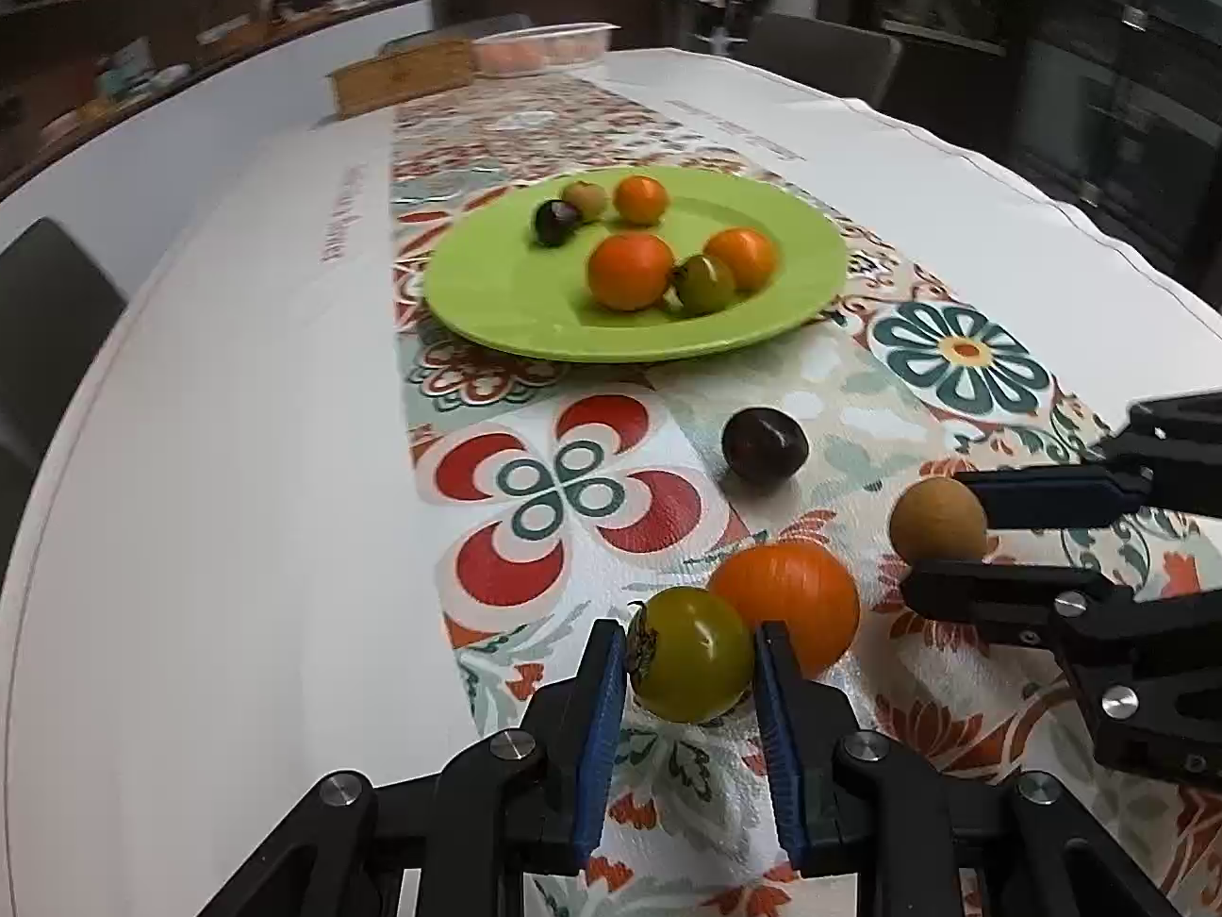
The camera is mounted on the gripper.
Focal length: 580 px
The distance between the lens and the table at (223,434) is 8.5 inches.
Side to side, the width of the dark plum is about 1.1 inches.
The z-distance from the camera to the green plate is 9.7 inches.
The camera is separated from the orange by 5.2 inches.
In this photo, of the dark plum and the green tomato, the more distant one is the dark plum.
